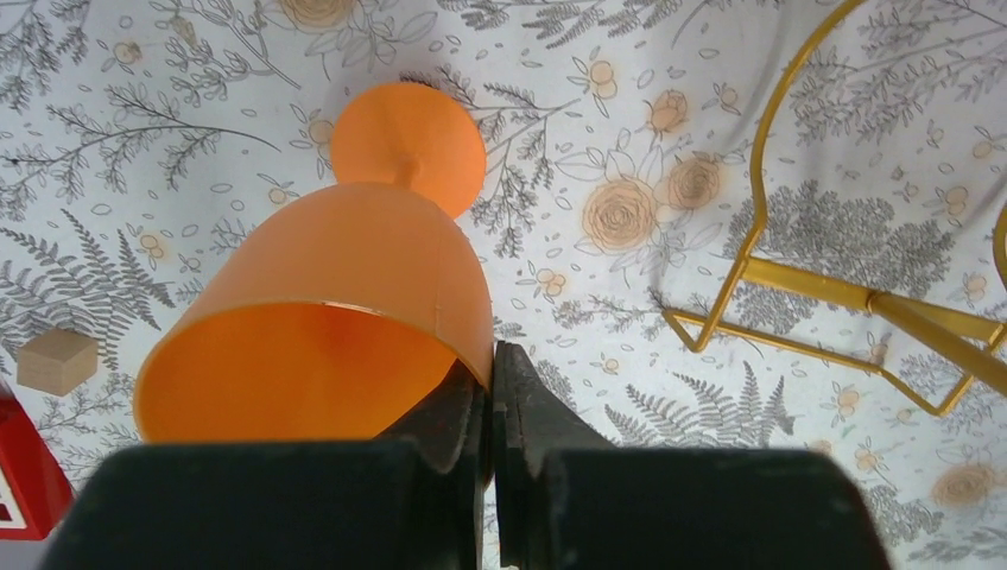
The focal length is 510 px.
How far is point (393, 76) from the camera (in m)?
0.241
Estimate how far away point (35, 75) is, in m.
0.239
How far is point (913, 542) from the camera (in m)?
0.379
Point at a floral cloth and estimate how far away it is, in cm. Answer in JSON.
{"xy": [176, 97], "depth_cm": 24.4}
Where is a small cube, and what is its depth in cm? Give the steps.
Position in the image: (57, 359)
Opposite edges: (49, 392), (65, 330)
Size in the image = √((65 - 49)² + (392 - 330)²) = 64 px
Physical size ≈ 3.5 cm
Distance from the camera = focal length · physical size / size in the image = 510 · 3.5 / 64 = 27.9 cm
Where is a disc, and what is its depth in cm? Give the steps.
Position in the image: (407, 139)
Opposite edges: (337, 120), (485, 166)
Size in the image = √((485 - 337)² + (166 - 120)²) = 155 px
Physical size ≈ 7.0 cm
Distance from the camera = focal length · physical size / size in the image = 510 · 7.0 / 155 = 23.0 cm
